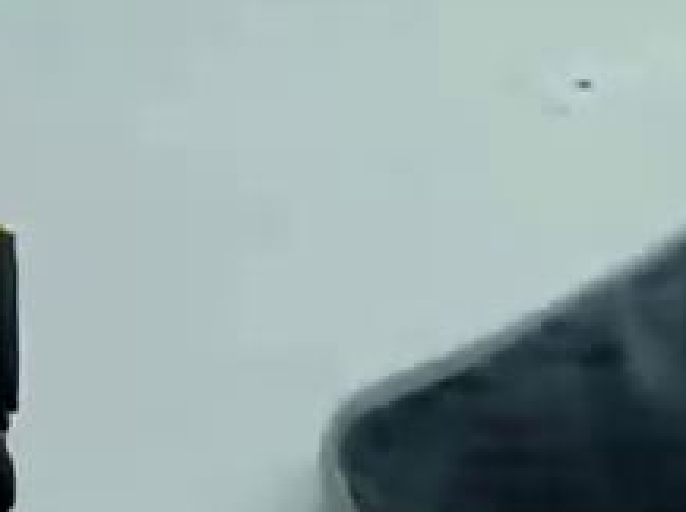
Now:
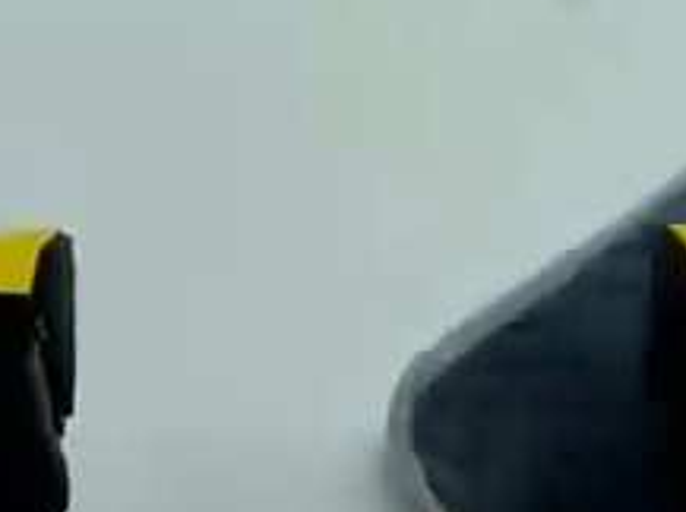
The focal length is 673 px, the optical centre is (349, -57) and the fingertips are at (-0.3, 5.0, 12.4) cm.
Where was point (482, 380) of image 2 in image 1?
[412, 421]
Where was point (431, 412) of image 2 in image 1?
[363, 440]
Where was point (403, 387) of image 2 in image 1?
[336, 420]
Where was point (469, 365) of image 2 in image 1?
[401, 408]
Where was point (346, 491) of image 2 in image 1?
[286, 505]
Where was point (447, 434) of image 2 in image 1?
[379, 461]
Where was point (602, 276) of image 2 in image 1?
[539, 346]
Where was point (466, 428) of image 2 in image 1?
[397, 457]
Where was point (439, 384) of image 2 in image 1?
[371, 419]
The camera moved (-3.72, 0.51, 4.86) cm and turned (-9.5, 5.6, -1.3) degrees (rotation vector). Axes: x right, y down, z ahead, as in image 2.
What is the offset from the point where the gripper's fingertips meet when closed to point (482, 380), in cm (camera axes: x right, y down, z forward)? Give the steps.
Same point in image 1: (412, 421)
Lens distortion: too large to triangulate
Depth by eye ≈ 15.1 cm
Right of the camera ≈ 3.6 cm
Down from the camera ≈ 11.8 cm
Offset = (right, down, depth) - fingertips = (3.6, 11.8, 15.1) - (-0.3, 5.0, 12.4) = (3.9, 6.8, 2.7) cm
Is that point where the fingertips would close? no
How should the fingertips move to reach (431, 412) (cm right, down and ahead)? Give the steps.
Same point in image 1: (363, 440)
Lens distortion: too large to triangulate
Depth by eye ≈ 14.4 cm
Right of the camera ≈ 2.2 cm
Down from the camera ≈ 12.3 cm
Offset = (right, down, depth) - fingertips = (2.2, 12.3, 14.4) - (-0.3, 5.0, 12.4) = (2.5, 7.3, 2.0) cm
Is that point where the fingertips would close? no
